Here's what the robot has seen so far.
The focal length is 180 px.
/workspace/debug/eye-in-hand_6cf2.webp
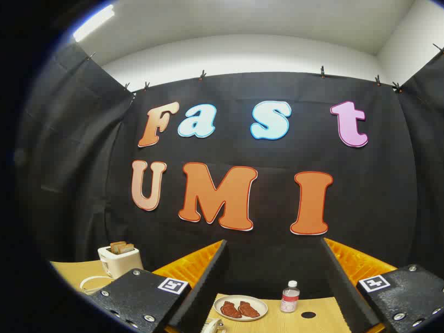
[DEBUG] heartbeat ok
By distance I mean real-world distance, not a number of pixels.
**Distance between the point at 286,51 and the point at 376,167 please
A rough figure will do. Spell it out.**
one hundred seventeen centimetres

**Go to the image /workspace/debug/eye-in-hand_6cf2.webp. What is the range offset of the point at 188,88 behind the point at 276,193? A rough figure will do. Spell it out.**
forty-two centimetres

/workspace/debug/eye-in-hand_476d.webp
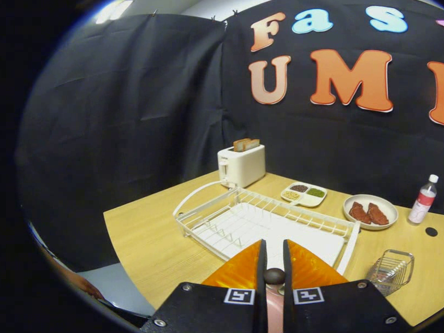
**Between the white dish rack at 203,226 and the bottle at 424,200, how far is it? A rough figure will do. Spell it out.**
sixty-five centimetres

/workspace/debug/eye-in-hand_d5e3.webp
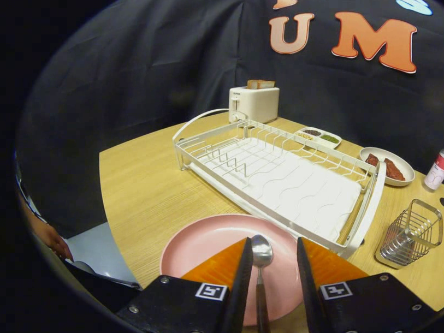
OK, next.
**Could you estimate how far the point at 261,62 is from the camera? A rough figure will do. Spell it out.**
eighty-three centimetres

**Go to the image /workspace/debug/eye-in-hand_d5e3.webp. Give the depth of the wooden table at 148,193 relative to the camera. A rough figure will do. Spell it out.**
thirty-six centimetres

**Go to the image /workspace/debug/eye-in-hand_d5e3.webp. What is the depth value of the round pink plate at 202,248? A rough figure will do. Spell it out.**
twenty-two centimetres

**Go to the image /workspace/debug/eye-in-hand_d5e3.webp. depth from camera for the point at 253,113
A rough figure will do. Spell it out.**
fifty-seven centimetres

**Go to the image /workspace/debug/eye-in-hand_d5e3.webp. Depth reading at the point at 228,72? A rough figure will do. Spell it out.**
ninety-four centimetres

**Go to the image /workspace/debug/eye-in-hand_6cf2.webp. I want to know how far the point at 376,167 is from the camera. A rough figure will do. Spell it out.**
fifty-five centimetres

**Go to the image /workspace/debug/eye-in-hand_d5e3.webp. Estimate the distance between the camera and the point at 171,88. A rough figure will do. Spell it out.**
eighty-seven centimetres

